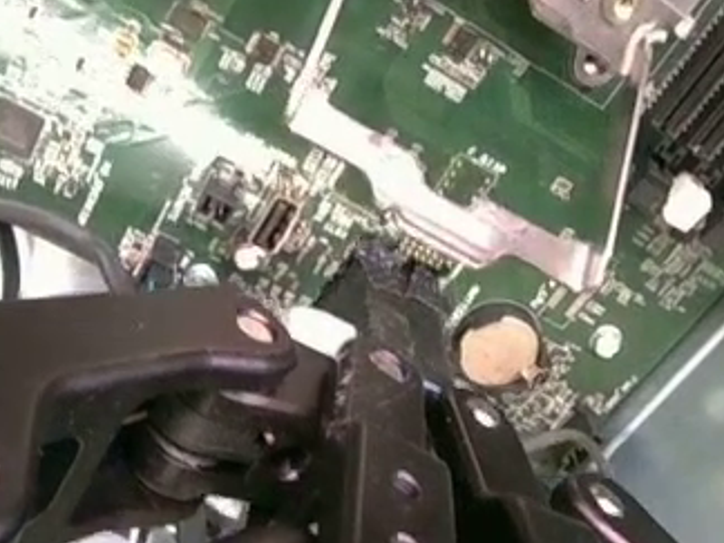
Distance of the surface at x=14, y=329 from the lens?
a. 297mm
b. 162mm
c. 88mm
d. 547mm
c
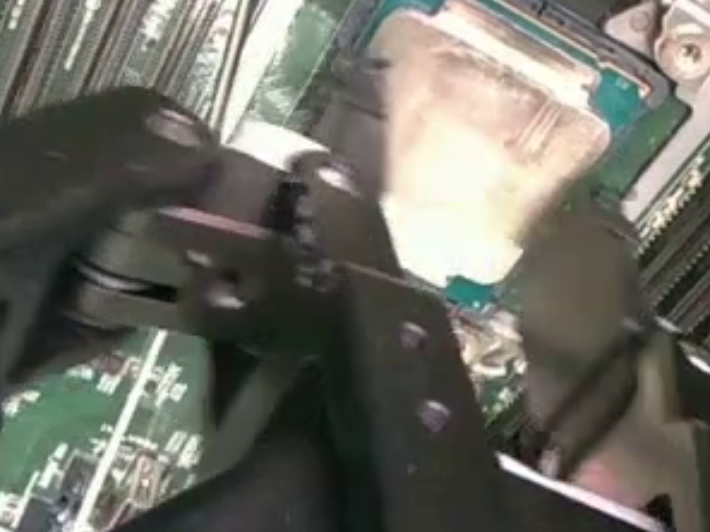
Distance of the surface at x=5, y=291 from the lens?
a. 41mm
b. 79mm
b
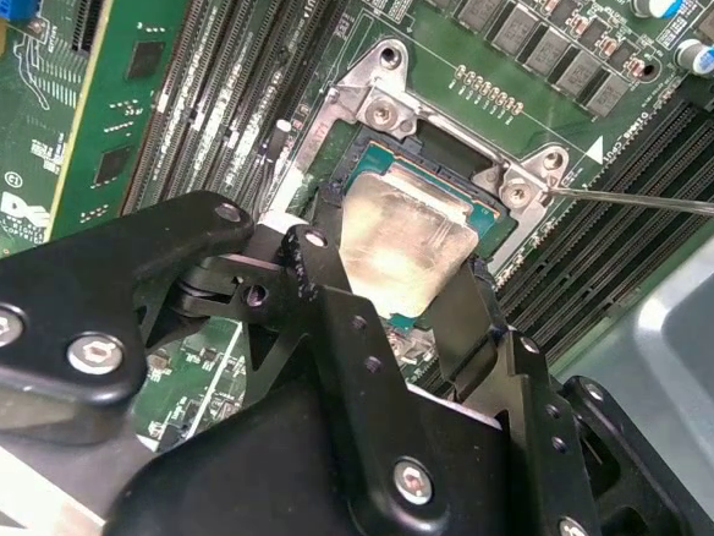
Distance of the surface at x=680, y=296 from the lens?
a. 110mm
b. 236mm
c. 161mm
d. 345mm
c
